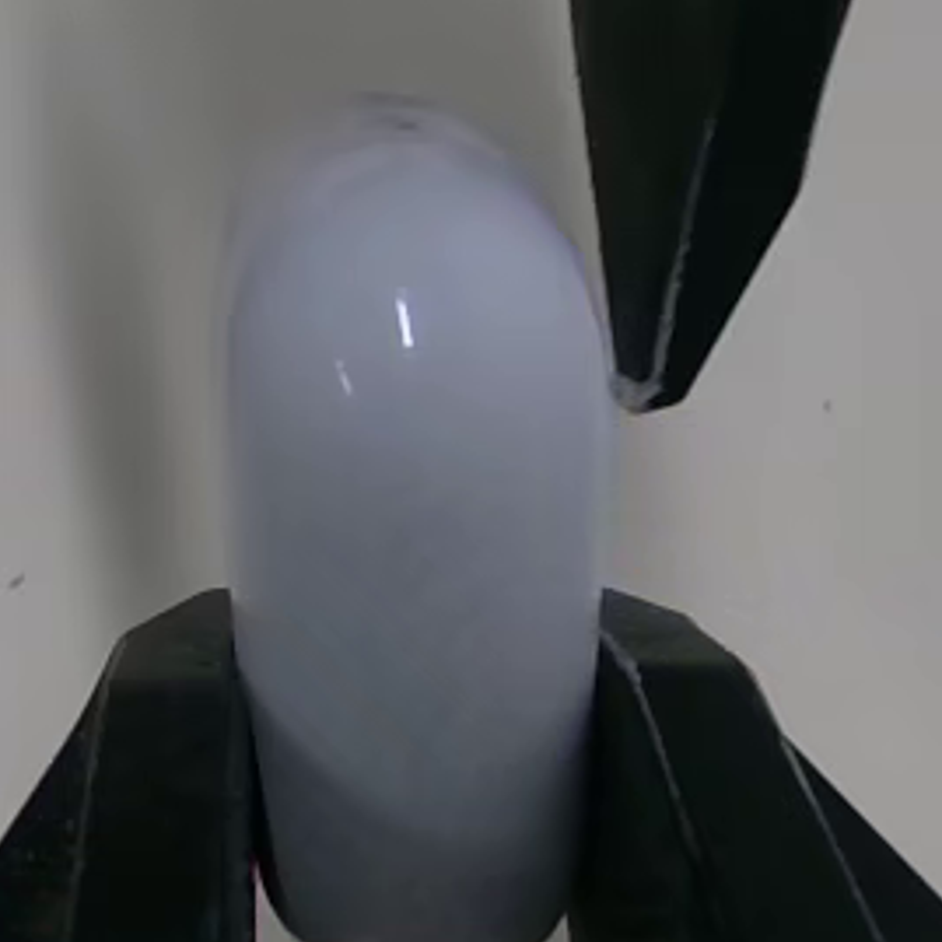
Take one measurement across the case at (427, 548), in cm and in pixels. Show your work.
Actual span ≈ 2.0 cm
Edges: (229, 548), (604, 548)
Apparent span = 604 − 229 = 375 px
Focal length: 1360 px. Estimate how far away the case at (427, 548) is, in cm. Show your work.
Distance = focal length × actual span ÷ apparent span = 1360 × 2.0 ÷ 375 = 7.3 cm
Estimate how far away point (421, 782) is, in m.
0.073
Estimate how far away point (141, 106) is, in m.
0.188
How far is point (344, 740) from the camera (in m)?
0.073
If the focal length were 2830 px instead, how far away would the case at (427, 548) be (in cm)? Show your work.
Distance = focal length × actual span ÷ apparent span = 2830 × 2.0 ÷ 375 = 15.1 cm
